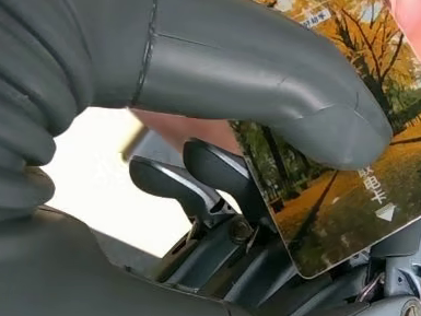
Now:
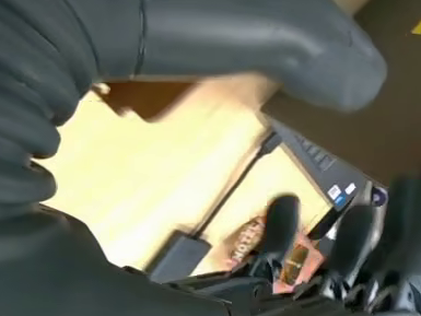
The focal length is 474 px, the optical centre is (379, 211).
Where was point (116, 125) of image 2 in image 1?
out of view
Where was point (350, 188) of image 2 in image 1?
hidden
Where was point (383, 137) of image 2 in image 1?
out of view
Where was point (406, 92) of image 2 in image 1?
out of view
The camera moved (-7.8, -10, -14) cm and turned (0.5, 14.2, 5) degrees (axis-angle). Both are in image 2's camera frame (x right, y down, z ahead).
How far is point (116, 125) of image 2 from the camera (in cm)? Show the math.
Same point in image 1: out of view, so can't triangulate
Estimated depth ≈ 39.7 cm
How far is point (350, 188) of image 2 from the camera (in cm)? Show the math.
Same point in image 1: hidden, so can't triangulate
Estimated depth ≈ 69.5 cm
